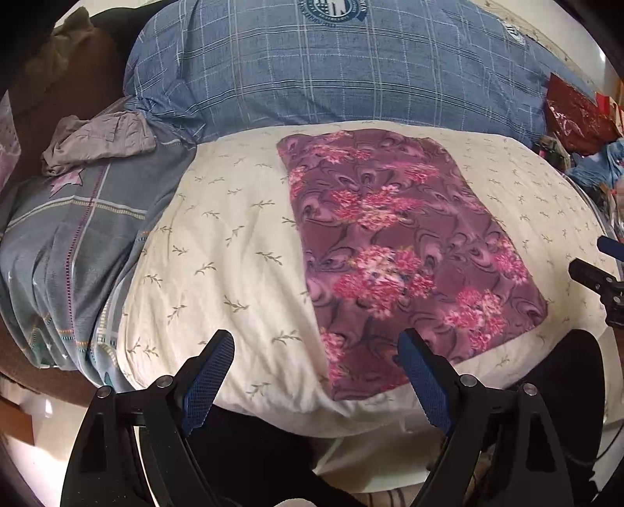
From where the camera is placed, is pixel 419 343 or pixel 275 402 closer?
pixel 419 343

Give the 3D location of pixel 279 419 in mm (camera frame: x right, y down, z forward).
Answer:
(-28, 136, 176)

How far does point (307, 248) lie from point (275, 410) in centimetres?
15.1

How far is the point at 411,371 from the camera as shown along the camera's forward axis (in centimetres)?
8.9

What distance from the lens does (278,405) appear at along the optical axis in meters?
0.177

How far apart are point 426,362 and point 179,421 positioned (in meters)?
0.089

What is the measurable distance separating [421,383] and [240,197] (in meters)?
0.305

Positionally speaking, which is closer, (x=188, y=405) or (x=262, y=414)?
(x=188, y=405)

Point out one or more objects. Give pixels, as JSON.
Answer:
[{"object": "cream pillow", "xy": [233, 249]}, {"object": "folded floral garment", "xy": [394, 249]}]

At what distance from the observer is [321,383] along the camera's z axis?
17.8 cm

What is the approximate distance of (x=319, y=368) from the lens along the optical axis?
185 millimetres

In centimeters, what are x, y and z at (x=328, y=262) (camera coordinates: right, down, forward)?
(1.5, 0.0, 21.4)

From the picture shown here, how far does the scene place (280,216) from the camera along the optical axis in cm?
28.1

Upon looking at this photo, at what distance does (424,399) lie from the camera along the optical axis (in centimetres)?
7.3

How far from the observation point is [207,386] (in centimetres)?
7.7

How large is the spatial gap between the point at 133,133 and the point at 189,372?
0.531 metres

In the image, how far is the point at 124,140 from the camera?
0.340 meters

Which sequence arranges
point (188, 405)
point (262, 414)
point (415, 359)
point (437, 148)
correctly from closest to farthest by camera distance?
point (188, 405), point (415, 359), point (262, 414), point (437, 148)
